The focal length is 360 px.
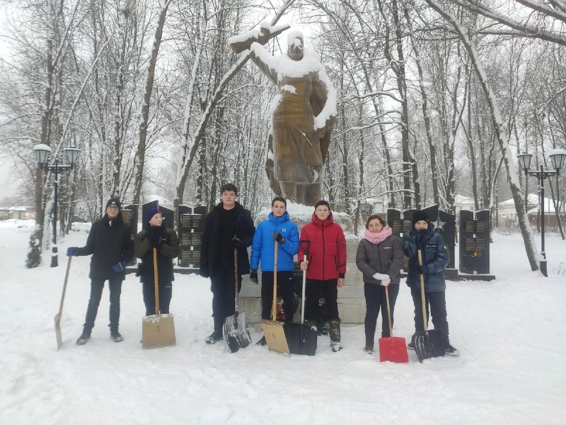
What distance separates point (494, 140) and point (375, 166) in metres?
7.62

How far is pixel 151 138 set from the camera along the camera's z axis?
623 inches

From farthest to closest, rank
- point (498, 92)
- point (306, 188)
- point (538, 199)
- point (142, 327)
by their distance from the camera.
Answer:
point (538, 199), point (498, 92), point (306, 188), point (142, 327)

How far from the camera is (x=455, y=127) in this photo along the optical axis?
50.7 ft

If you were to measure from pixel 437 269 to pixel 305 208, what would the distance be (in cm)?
181

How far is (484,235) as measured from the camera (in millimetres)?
8758

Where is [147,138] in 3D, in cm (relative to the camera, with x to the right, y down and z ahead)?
(-567, -310, 1488)

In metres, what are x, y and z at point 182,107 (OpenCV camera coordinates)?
(-4.26, -4.44, 15.12)

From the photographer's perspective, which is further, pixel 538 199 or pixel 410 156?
pixel 538 199

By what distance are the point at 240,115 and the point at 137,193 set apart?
25.1 ft

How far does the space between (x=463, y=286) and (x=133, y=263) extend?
26.3 ft

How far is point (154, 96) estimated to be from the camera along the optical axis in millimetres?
13945

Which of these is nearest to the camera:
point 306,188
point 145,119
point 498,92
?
point 306,188

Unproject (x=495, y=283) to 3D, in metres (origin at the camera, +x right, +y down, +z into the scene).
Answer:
(4.89, 1.63, 8.19)

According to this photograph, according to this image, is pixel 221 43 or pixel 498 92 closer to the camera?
pixel 221 43

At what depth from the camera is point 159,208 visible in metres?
8.34

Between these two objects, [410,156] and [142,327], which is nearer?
[142,327]

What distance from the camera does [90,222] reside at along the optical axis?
3409 centimetres

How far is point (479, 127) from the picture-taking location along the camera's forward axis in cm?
2086

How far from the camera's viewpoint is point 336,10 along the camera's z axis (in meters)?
14.2

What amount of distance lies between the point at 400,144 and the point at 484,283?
9766 mm

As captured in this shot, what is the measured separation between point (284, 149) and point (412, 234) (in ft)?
5.97

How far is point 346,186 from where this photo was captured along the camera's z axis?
17.0 metres
